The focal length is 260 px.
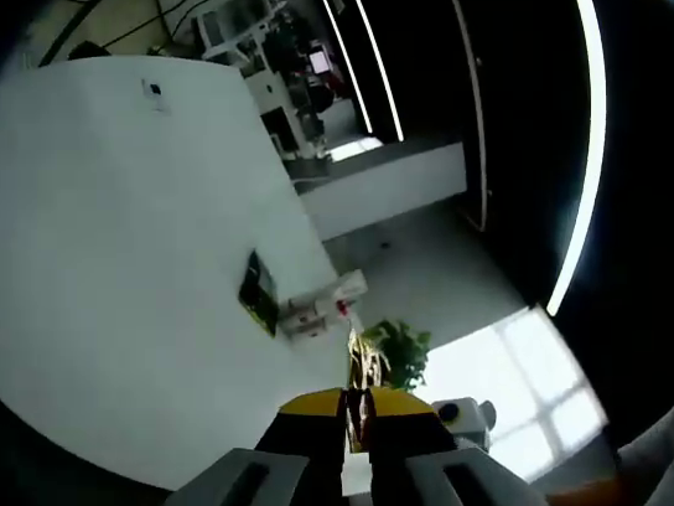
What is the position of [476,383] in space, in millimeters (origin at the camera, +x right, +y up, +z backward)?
(1337, -1261, -2055)

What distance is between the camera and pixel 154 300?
0.215 meters

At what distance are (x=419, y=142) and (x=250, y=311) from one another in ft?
11.034

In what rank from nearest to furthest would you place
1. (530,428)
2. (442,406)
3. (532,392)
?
1. (442,406)
2. (530,428)
3. (532,392)

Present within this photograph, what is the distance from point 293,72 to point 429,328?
4.485 m

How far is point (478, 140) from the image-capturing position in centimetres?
256.9

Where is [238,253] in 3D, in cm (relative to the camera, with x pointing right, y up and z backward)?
(-17.6, 0.1, -44.7)

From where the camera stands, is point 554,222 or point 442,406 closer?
point 442,406

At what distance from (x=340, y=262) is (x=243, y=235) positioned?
3.267 m

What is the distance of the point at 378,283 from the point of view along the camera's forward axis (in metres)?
3.297

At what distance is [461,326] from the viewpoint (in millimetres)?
2539

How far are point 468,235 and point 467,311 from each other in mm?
1291

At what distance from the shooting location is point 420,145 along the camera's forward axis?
3041 mm

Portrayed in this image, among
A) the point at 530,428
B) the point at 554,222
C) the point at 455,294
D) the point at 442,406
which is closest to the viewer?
the point at 442,406

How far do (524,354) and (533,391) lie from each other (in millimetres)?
428

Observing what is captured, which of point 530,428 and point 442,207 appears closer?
point 530,428

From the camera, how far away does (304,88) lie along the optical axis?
3418mm

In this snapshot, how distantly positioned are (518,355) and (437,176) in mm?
2318

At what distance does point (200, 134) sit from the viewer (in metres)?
0.419

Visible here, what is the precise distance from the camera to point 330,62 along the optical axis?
4221mm

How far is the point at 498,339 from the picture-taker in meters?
2.283

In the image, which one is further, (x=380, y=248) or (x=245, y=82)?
(x=380, y=248)

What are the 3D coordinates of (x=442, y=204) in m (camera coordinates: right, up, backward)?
(1.743, 0.835, -4.069)
